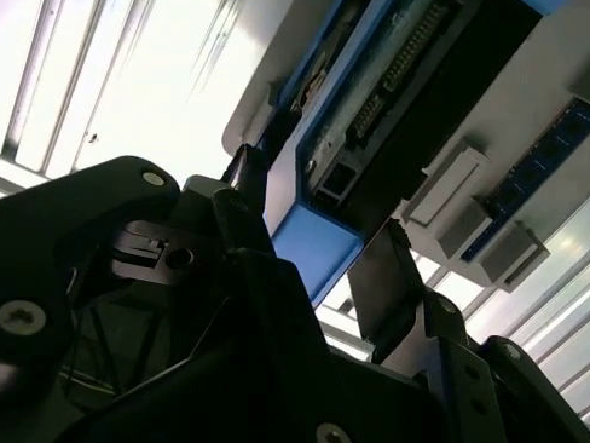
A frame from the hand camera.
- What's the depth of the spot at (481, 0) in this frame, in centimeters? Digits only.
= 10.2
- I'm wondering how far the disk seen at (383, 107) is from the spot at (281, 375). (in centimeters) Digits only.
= 7.1
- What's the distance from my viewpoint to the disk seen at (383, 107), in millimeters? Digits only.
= 115
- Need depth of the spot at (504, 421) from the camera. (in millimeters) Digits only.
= 103
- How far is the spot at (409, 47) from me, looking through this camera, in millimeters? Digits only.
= 111
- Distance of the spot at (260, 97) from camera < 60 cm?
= yes
